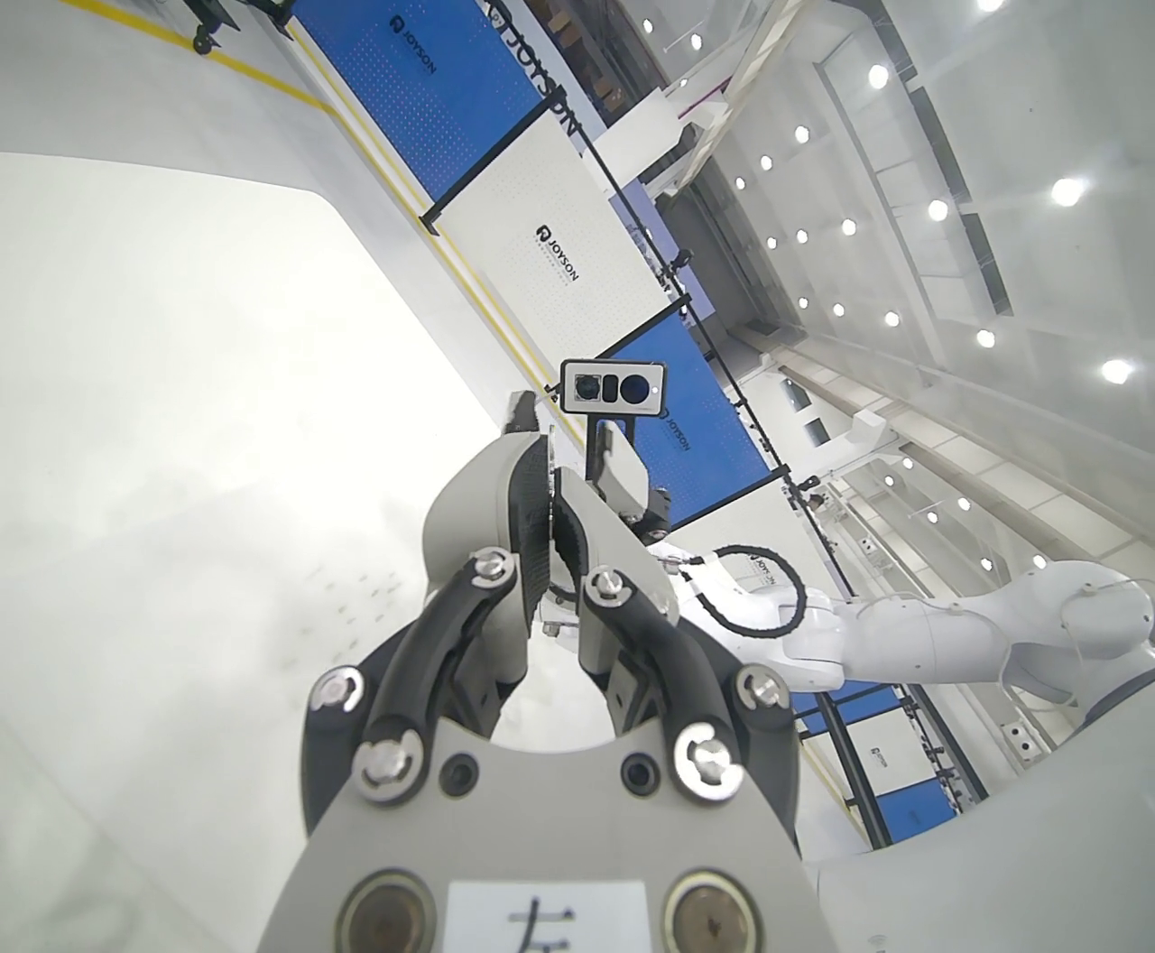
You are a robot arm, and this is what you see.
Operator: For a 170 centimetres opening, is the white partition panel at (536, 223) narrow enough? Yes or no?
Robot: yes
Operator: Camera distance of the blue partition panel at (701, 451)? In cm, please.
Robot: 308.6 centimetres
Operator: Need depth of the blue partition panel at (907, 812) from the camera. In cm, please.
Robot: 337.6 centimetres
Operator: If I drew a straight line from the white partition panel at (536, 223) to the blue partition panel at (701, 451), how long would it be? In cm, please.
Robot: 186.2 centimetres
